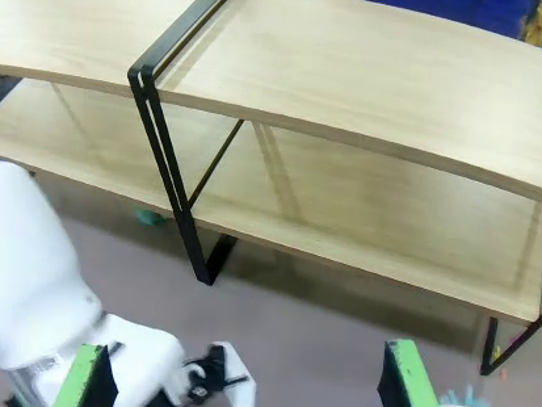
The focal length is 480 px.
Can you tell if the spot at (366, 366) is more than 36 cm away from the camera? Return a boolean. Answer: True
how far past the spot at (315, 72) is the spot at (365, 212), depth-wise Answer: About 13.5 cm.
The spot at (378, 116) is how far from the spot at (365, 212)? Answer: About 18.6 cm.
